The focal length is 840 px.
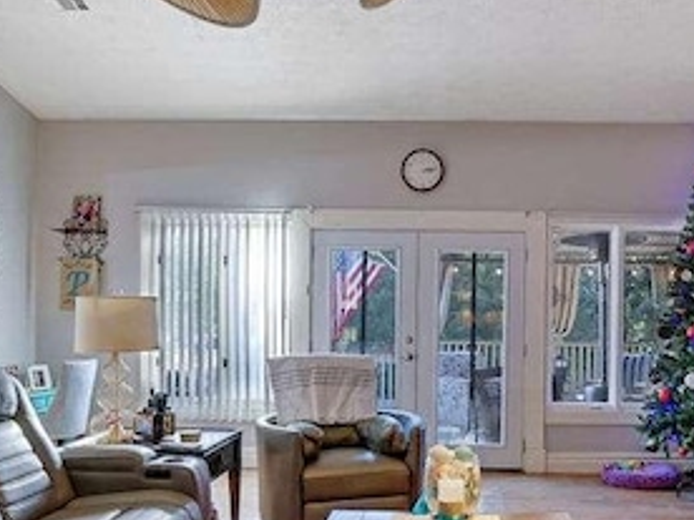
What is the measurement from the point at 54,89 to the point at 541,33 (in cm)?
360

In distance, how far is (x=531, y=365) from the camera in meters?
6.54

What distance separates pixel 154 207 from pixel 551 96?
3219mm

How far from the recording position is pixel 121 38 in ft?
19.0

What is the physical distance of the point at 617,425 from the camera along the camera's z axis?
6.44 m

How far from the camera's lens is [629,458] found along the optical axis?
635cm

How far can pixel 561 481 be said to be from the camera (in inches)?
243

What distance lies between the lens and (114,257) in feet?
23.2

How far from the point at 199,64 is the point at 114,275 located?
1977mm

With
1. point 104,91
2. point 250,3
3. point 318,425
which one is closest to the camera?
point 250,3

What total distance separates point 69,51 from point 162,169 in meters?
1.26

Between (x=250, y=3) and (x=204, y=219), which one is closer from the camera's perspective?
(x=250, y=3)

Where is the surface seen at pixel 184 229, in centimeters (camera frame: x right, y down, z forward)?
(-127, -23, 697)

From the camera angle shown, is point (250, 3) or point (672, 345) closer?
point (250, 3)

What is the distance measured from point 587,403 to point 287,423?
274cm

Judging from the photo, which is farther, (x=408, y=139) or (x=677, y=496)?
(x=408, y=139)

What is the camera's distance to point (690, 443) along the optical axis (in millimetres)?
5410

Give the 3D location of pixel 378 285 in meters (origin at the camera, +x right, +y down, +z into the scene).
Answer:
(0.27, 0.21, 6.76)

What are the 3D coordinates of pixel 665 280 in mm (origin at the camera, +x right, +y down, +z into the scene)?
(2530, 157, 6454)

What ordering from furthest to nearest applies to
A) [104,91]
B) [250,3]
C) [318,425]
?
[104,91] → [318,425] → [250,3]

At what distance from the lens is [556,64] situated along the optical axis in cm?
572

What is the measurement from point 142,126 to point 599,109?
11.8ft

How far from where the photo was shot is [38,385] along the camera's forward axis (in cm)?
669
